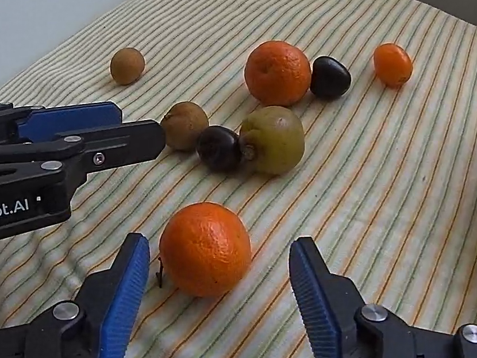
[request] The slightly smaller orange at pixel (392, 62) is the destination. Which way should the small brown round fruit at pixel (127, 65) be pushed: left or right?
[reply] right
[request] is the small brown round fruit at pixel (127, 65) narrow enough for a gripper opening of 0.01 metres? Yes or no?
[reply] no
